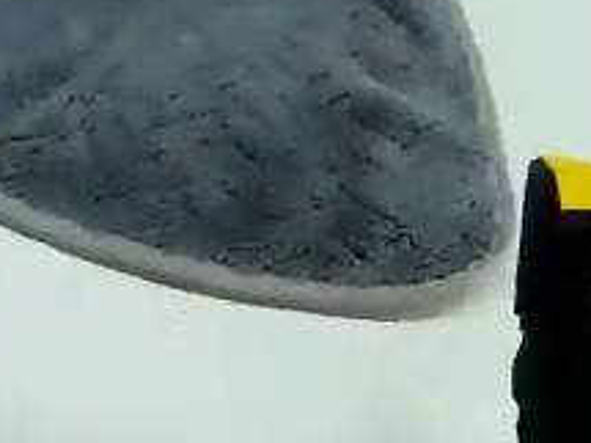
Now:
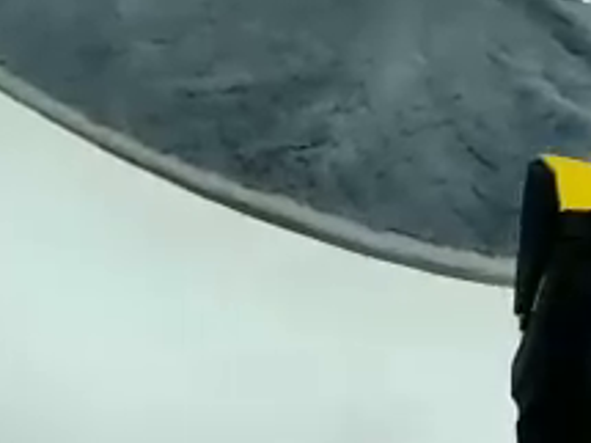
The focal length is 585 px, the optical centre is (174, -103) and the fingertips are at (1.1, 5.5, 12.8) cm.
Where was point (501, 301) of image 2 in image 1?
[252, 318]
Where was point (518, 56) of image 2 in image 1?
[319, 31]
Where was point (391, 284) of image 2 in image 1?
[109, 296]
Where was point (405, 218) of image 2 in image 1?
[132, 221]
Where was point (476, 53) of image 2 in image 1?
[269, 31]
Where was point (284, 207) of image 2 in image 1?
[1, 204]
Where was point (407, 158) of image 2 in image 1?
[151, 154]
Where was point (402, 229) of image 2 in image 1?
[126, 233]
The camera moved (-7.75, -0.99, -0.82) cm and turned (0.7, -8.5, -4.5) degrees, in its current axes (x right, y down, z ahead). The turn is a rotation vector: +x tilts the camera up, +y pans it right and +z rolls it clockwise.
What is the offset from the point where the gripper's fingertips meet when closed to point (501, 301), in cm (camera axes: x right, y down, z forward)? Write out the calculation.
Same point in image 1: (252, 318)
Lens distortion: too large to triangulate
Depth ≈ 13.4 cm
Right of the camera ≈ 10.7 cm
Down from the camera ≈ 13.2 cm
From the fingertips = (right, down, depth) − fingertips = (10.7, 13.2, 13.4) − (1.1, 5.5, 12.8) = (9.6, 7.7, 0.6) cm
If I closed now, would that point be between the fingertips? no
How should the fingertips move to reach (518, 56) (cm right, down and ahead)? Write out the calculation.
Same point in image 1: (319, 31)
Lens distortion: too large to triangulate
Depth ≈ 26.1 cm
Right of the camera ≈ 18.1 cm
Down from the camera ≈ 8.4 cm
From the fingertips = (right, down, depth) − fingertips = (18.1, 8.4, 26.1) − (1.1, 5.5, 12.8) = (17.0, 2.9, 13.3) cm
If I closed now, would that point be between the fingertips? no
